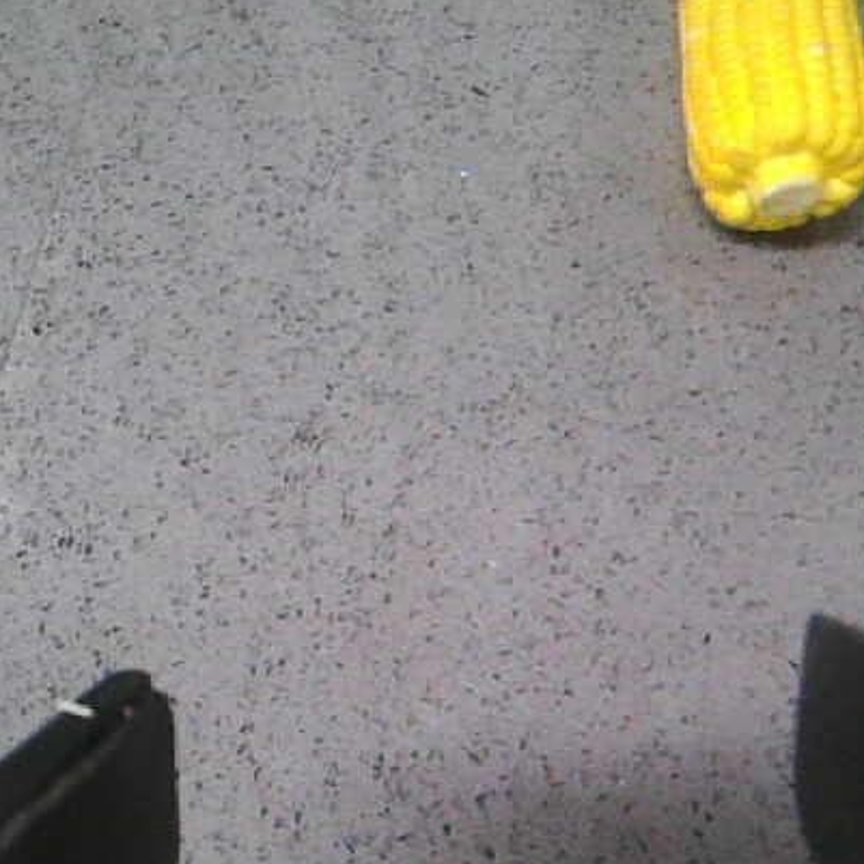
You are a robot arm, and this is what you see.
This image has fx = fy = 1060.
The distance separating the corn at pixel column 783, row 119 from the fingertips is 21.2 centimeters.
